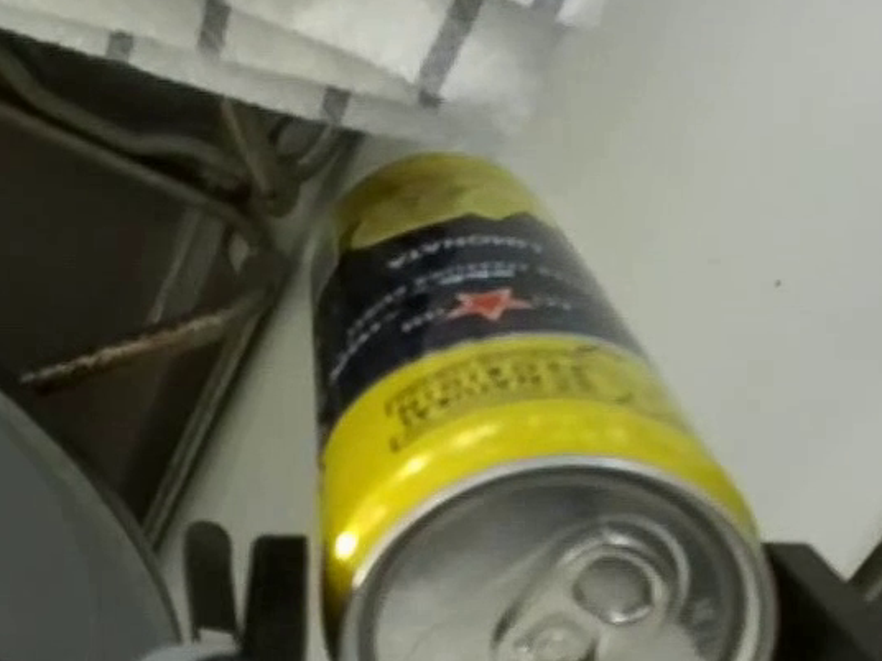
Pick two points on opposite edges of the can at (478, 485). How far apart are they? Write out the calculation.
True size ≈ 5.2 cm
Edges: (321, 491), (729, 478)
Size in the image = √((729 - 321)² + (491 - 478)²) = 408 px
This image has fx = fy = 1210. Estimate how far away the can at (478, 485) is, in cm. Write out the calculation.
Depth = focal length · true size / size in the image = 1210 · 5.2 / 408 = 15.4 cm
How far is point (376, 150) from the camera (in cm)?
26.1
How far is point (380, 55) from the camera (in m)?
0.196
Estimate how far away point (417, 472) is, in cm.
15.0
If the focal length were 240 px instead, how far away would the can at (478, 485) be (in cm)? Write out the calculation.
Depth = focal length · true size / size in the image = 240 · 5.2 / 408 = 3.1 cm
